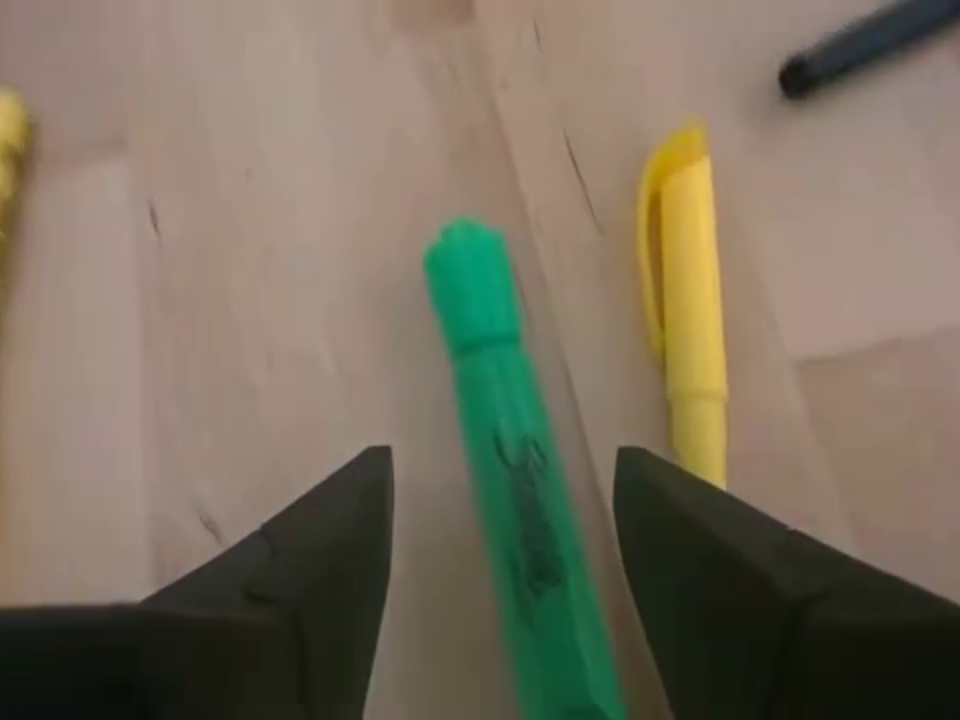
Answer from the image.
is the yellow marker near x=691, y=301 left of the jaws
Return JSON. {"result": false}
To get my fingers lined up with the green marker near x=495, y=419, which way and how far do I move sideways? (Unit: cm) Return JSON. Positive means right. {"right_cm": -0.2}
Give the along-axis distance from the fingertip plane to the green marker near x=495, y=419. (Unit: cm) Return JSON. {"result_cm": 1.5}
